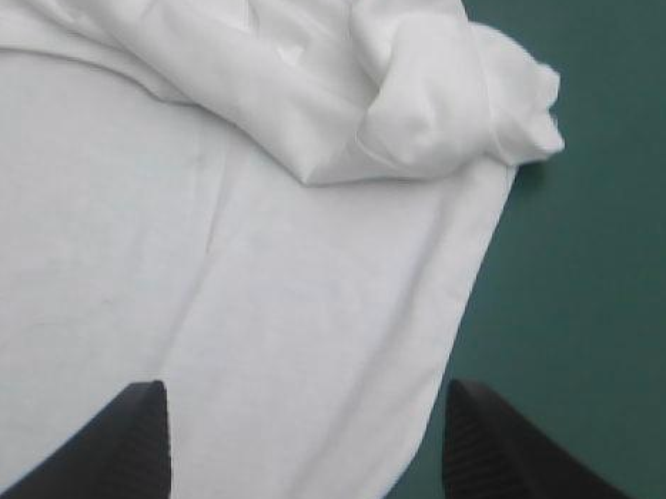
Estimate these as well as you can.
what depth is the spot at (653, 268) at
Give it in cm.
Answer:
35
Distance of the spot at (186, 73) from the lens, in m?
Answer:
0.39
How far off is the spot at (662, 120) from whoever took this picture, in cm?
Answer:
39
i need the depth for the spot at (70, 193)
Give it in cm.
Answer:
37
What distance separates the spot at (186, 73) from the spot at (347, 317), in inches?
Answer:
6
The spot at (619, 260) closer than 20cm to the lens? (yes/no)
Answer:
No
